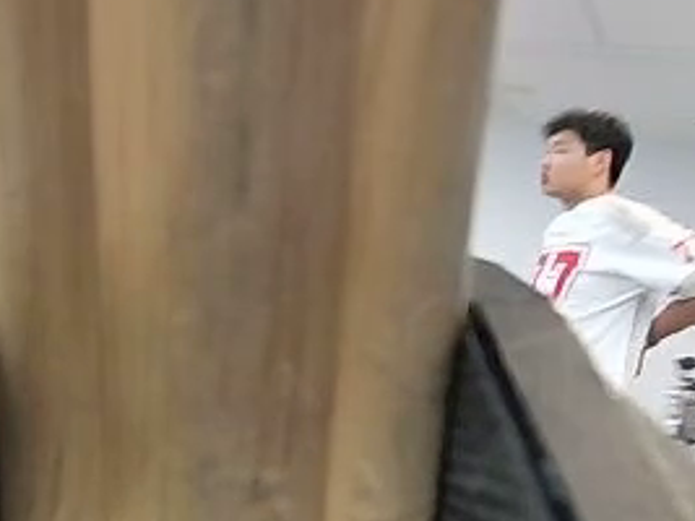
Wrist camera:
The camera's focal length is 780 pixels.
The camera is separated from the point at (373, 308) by three inches.
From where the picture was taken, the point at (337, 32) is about two inches away.
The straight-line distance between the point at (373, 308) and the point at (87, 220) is one inch.
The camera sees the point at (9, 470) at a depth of three inches.
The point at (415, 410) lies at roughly three inches from the camera.
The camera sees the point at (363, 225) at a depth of three inches.
